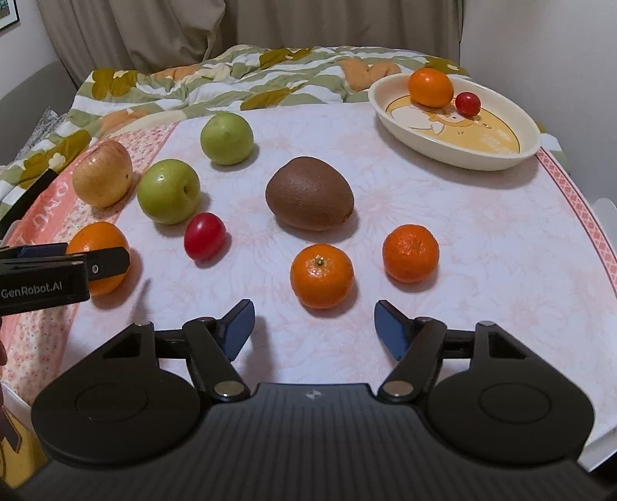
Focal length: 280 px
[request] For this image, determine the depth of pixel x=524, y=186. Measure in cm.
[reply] The depth is 22.0 cm.
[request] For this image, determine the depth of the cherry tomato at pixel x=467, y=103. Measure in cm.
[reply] The depth is 27.8 cm.
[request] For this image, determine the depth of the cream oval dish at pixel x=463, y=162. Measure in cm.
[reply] The depth is 21.6 cm.
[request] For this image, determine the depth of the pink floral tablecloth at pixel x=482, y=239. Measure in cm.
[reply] The depth is 18.9 cm.
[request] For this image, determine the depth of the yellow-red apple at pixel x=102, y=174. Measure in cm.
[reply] The depth is 21.8 cm.
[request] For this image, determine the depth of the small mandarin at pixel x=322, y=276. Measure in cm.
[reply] The depth is 15.3 cm.
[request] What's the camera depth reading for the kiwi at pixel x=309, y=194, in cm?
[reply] Maybe 18.5 cm.
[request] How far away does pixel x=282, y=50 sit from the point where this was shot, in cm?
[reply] Looks like 107.0 cm.
